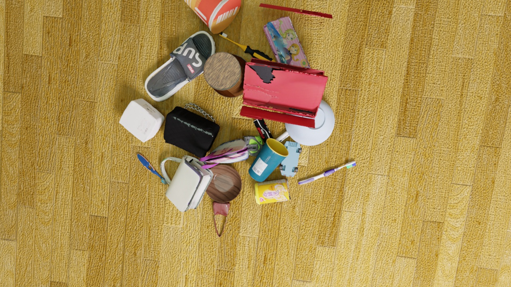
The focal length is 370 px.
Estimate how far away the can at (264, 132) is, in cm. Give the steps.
Edge pixels: (254, 119), (266, 141)
Real size across the view ≈ 7.4 cm
Apparent size = √((266 - 254)² + (141 - 119)²) = 25 px
Distance = focal length × real size / apparent size = 370 × 7.4 / 25 = 109.5 cm
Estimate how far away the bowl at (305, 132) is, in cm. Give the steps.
Edge pixels: (291, 138), (332, 111)
Real size across the view ≈ 14.5 cm
Apparent size = √((332 - 291)² + (138 - 111)²) = 49 px
Distance = focal length × real size / apparent size = 370 × 14.5 / 49 = 109.5 cm
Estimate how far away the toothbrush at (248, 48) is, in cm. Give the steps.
Edge pixels: (219, 34), (274, 61)
Real size across the view ≈ 18.5 cm
Apparent size = √((274 - 219)² + (61 - 34)²) = 61 px
Distance = focal length × real size / apparent size = 370 × 18.5 / 61 = 112.2 cm
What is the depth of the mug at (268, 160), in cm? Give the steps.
Edge pixels: (280, 142), (255, 180)
Real size across the view ≈ 13.7 cm
Apparent size = √((280 - 255)² + (180 - 142)²) = 45 px
Distance = focal length × real size / apparent size = 370 × 13.7 / 45 = 112.6 cm
